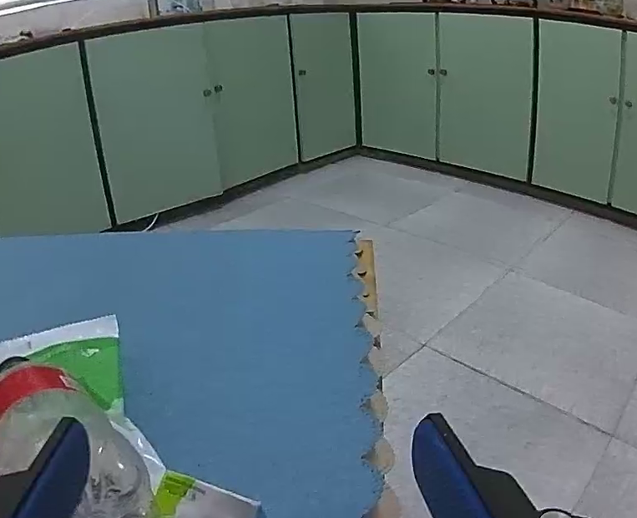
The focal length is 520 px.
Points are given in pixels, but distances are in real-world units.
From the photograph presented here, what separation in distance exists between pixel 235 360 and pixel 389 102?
2272 mm

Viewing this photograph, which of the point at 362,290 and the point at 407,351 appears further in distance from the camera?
the point at 407,351

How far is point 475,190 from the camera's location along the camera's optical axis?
2133 mm

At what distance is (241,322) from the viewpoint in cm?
36.6

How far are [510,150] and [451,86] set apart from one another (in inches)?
15.11

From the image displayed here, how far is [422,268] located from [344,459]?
4.314ft

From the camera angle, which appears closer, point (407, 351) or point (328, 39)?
point (407, 351)

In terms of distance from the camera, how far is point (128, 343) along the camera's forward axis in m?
0.349

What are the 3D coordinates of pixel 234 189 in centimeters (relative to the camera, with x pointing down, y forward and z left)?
(-30.8, 222.9, 36.7)

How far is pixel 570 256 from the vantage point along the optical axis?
1.561 m

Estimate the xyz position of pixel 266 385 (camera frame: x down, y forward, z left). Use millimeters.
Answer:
(76, 303, 31)

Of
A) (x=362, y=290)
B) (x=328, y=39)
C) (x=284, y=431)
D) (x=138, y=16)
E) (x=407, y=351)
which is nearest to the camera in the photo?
(x=284, y=431)

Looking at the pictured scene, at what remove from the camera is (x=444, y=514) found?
0.099m

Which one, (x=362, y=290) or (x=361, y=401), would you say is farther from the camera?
(x=362, y=290)

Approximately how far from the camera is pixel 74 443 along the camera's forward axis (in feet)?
0.345

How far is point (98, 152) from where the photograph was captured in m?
1.639

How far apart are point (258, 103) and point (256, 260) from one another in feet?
5.757

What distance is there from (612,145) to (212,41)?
158.5cm

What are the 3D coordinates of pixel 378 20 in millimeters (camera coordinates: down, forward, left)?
(-1130, 2254, -311)

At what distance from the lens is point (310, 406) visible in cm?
28.4

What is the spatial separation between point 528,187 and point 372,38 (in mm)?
1009

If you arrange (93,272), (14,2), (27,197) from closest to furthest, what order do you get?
(93,272), (27,197), (14,2)

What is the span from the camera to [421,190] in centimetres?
215.1
